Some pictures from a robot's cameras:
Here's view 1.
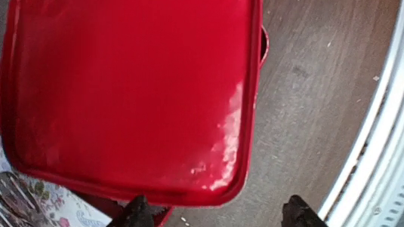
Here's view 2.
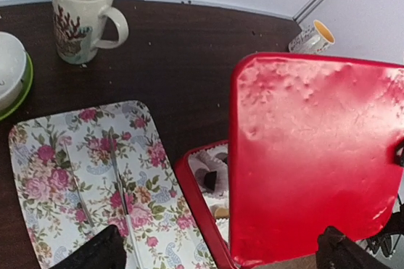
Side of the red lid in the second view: right.
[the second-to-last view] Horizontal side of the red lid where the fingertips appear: right
